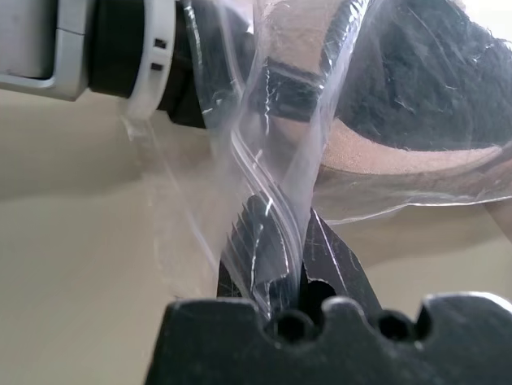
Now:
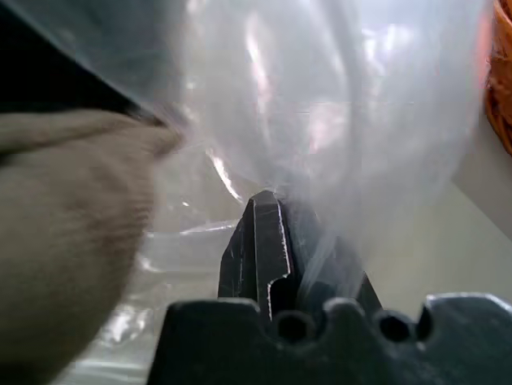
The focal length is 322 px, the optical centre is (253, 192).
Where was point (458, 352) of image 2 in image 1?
on the gripper
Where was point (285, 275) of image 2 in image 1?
on the gripper
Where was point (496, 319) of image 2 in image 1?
on the gripper
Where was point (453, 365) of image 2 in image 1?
on the gripper
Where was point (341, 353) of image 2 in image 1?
on the gripper
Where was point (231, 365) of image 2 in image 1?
on the gripper
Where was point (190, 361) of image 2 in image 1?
on the gripper
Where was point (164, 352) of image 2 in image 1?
on the gripper
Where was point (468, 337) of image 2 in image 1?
on the gripper
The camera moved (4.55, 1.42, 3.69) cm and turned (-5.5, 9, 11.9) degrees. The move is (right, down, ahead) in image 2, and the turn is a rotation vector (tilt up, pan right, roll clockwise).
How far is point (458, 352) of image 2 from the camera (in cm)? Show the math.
Match in image 1: it moves with the camera, so can't triangulate
Estimated depth ≈ 4.7 cm
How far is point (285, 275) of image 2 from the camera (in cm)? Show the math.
Match in image 1: it moves with the camera, so can't triangulate
Estimated depth ≈ 6.8 cm
